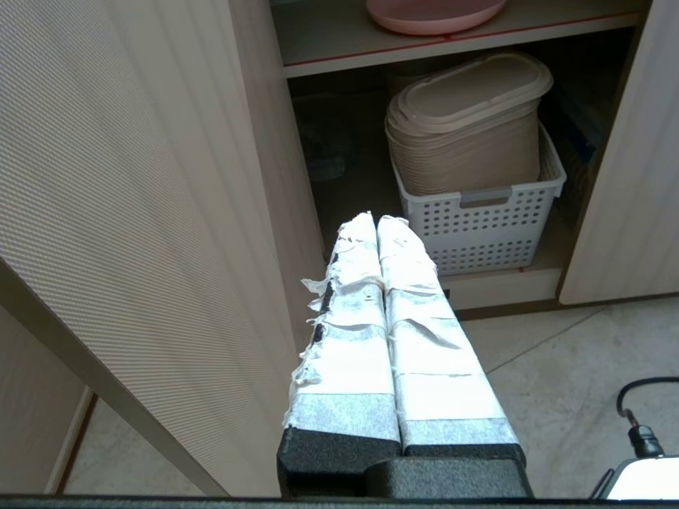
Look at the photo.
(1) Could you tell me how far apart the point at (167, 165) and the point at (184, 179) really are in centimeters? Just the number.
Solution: 2.1
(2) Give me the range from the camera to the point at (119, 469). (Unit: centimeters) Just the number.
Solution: 81.4
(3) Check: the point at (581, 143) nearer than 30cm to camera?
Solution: No.
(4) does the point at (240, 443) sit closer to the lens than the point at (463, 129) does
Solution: Yes.
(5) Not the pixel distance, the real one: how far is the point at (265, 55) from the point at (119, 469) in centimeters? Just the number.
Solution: 75.2
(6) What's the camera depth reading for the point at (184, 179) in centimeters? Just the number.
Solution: 32.1
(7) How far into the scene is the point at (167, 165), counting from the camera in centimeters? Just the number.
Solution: 30.2
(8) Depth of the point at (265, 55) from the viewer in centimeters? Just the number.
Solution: 46.8
